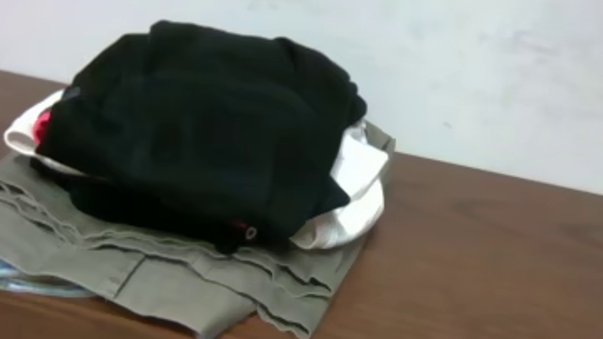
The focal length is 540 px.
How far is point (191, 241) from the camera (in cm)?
34.8
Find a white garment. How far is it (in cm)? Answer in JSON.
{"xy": [338, 227], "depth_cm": 37.6}
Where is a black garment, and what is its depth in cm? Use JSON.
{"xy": [204, 116], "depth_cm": 34.9}
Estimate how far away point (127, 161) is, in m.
0.326
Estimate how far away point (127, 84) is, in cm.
36.0
